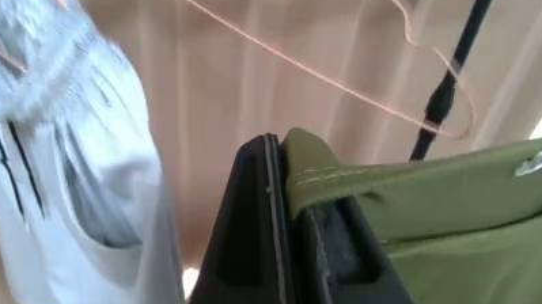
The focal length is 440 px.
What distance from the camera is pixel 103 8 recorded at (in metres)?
0.62

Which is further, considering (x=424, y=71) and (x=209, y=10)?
(x=424, y=71)

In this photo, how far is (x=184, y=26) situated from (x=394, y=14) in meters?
0.39

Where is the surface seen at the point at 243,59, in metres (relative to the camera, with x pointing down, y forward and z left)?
(-0.159, 0.757, 0.047)

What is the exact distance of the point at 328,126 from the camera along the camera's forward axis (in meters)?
0.94

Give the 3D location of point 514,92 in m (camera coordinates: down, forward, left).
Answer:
(-0.150, 1.156, -0.619)

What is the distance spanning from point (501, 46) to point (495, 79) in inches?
3.61

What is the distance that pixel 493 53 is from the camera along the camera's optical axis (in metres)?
1.02

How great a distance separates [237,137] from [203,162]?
0.08m

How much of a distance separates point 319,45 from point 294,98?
0.11 meters

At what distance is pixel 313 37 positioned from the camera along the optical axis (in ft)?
2.57

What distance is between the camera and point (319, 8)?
29.68 inches

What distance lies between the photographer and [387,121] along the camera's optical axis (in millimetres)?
999

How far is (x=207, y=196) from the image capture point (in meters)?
0.93

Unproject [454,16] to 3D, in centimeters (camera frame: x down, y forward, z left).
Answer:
(-26.6, 89.2, -35.9)

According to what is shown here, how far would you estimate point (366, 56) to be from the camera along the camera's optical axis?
86.0 centimetres

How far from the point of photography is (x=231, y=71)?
763 millimetres

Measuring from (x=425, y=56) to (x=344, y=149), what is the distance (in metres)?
0.26

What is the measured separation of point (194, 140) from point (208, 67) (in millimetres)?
152
